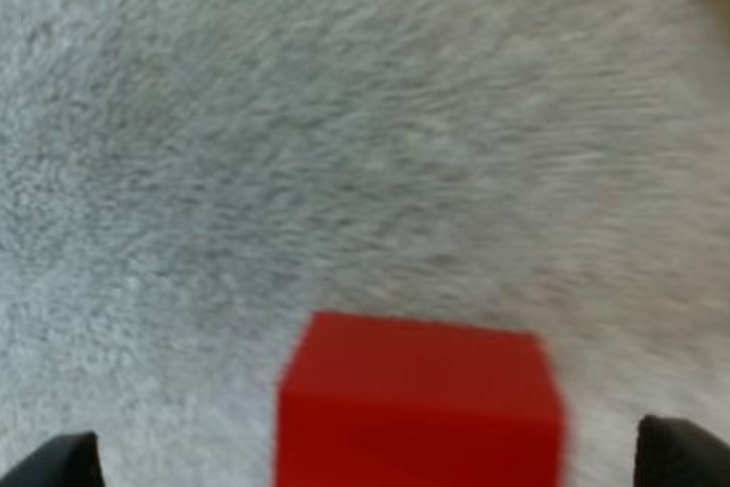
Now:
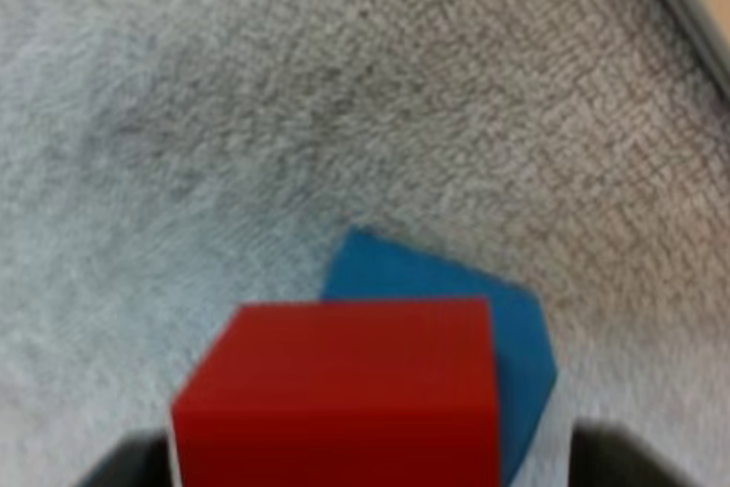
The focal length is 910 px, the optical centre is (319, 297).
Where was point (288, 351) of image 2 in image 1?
moved
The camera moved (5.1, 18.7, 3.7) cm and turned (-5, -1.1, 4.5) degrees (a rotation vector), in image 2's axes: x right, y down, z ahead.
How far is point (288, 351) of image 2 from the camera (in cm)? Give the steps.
In image 1: it moved, so can't triangulate
Depth by eye ≈ 12.0 cm
